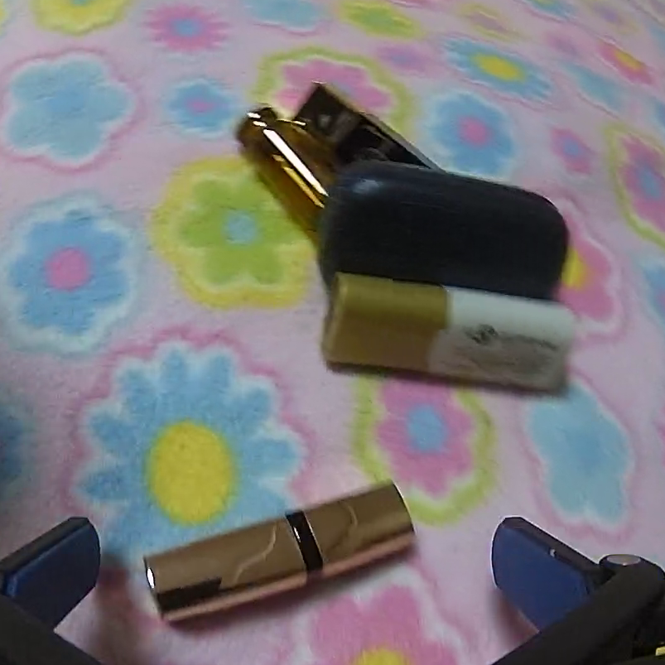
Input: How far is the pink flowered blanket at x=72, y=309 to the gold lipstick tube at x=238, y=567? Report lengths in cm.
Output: 10.0
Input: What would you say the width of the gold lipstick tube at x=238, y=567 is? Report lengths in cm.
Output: 1.9
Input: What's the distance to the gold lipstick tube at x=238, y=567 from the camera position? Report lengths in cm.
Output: 14.9
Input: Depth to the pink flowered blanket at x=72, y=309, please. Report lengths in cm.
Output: 19.1
